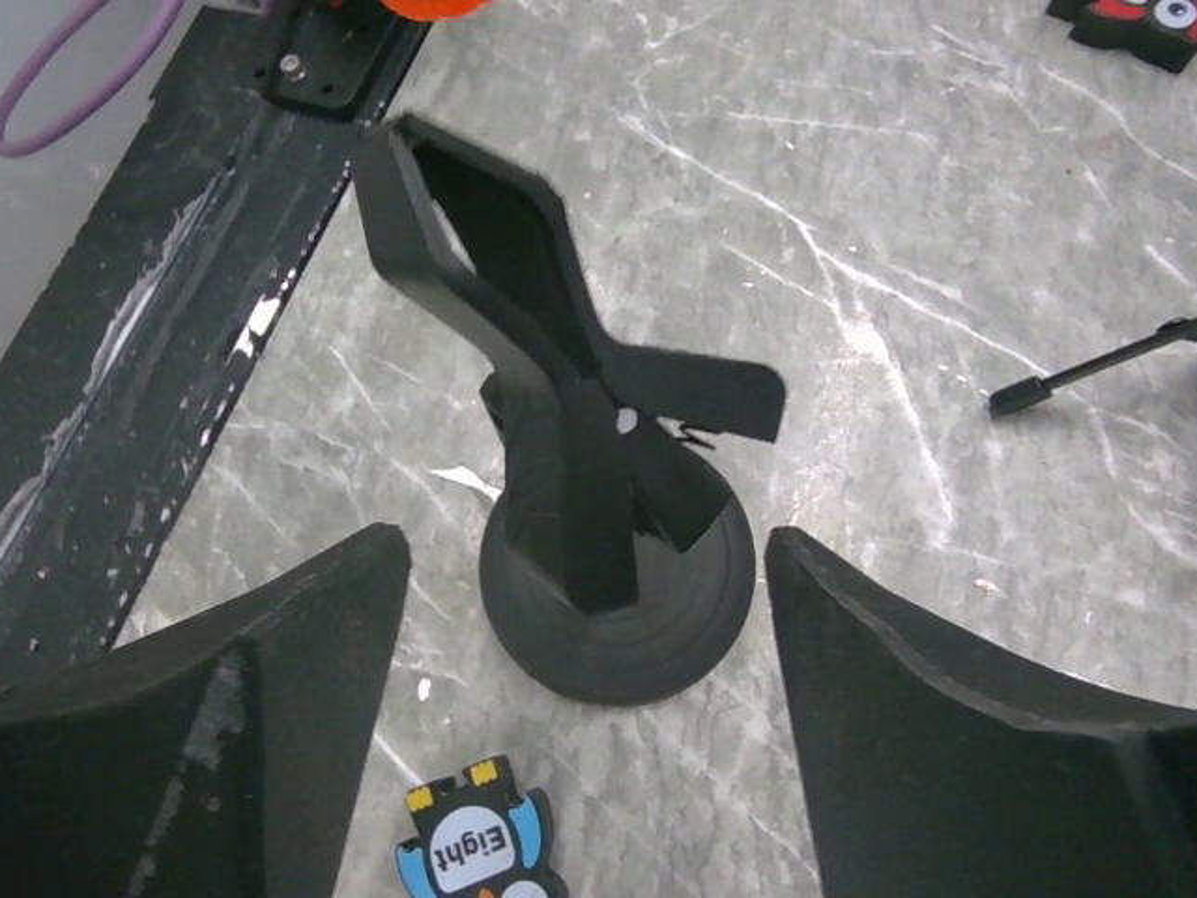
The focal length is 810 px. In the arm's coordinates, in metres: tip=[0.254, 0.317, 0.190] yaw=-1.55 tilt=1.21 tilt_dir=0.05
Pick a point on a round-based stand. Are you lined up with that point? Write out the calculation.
Round-based stand: pixel (627, 655)
Where the gripper would land, going straight down: (632, 642)
Offset right in the picture ≈ -0.002 m
Offset up in the picture ≈ -0.005 m
Picture right, in the arm's axes = (cos(yaw), sin(yaw)) = (cos(-1.55), sin(-1.55)) = (0.021, -1.000)
Picture up, in the arm's axes = (-sin(yaw), cos(yaw)) = (1.000, 0.021)
Move = offset right × picture right + offset up × picture up = -0.002 × (0.021, -1.000) + (-0.005) × (1.000, 0.021) = (-0.005, 0.002) m
New position = tip + move = (0.254, 0.317) + (-0.005, 0.002) = (0.249, 0.319) m
Distance to move = √((-0.005)² + 0.002²) = 0.005 m
Lined up (within 0.02 m)? 0.005 < 0.02, so yes
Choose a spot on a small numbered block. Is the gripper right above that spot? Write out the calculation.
Small numbered block: pixel (477, 852)
Where the gripper would land, going straight down: (632, 642)
Offset right in the picture ≈ -0.055 m
Offset up in the picture ≈ -0.073 m
Picture right, in the arm's axes = (cos(yaw), sin(yaw)) = (cos(-1.55), sin(-1.55)) = (0.021, -1.000)
Picture up, in the arm's axes = (-sin(yaw), cos(yaw)) = (1.000, 0.021)
Move = offset right × picture right + offset up × picture up = -0.055 × (0.021, -1.000) + (-0.073) × (1.000, 0.021) = (-0.074, 0.053) m
New position = tip + move = (0.254, 0.317) + (-0.074, 0.053) = (0.180, 0.370) m
Distance to move = √((-0.074)² + 0.053²) = 0.091 m
Lined up (within 0.02 m)? 0.091 ≥ 0.02, so no
